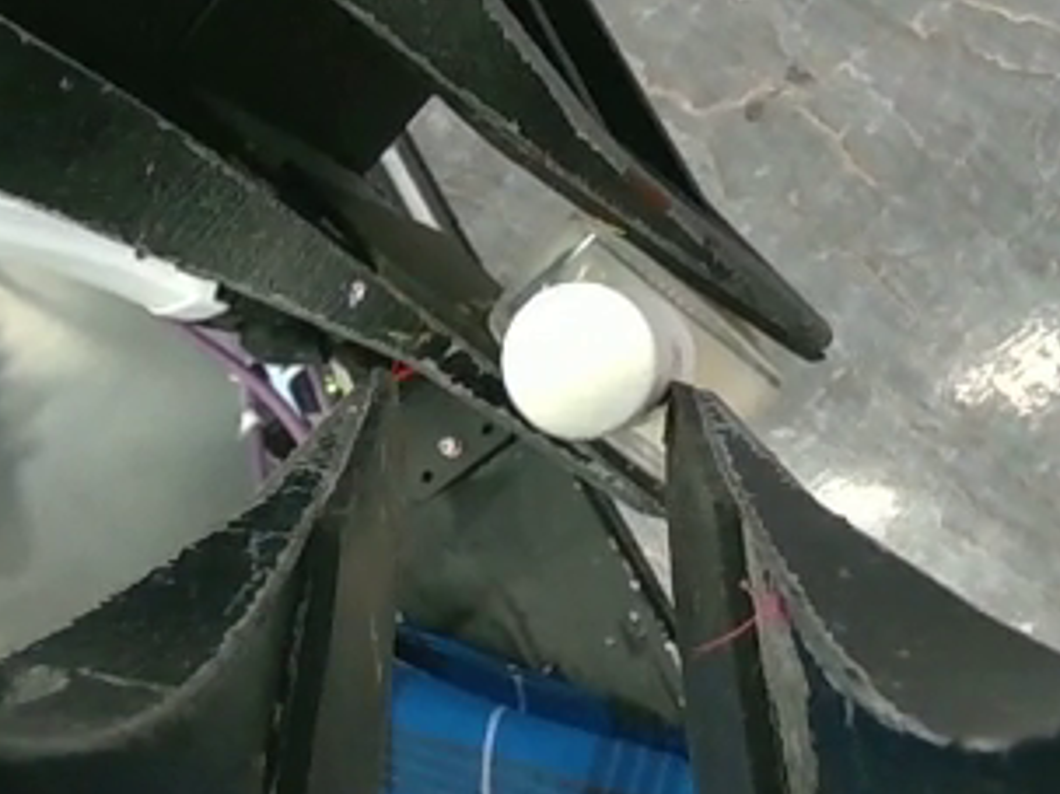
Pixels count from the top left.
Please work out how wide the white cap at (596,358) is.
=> 0.7 inches
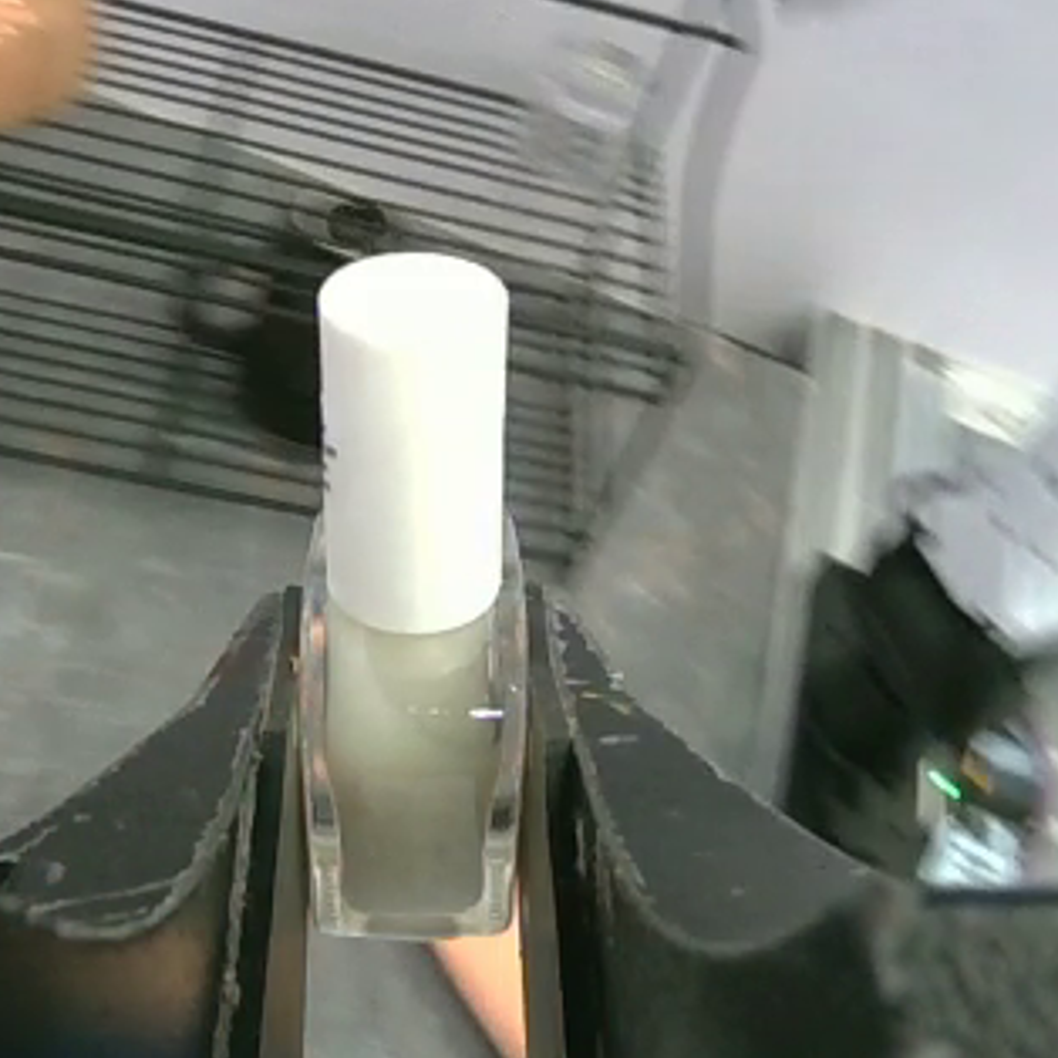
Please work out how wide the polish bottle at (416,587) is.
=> 0.8 inches
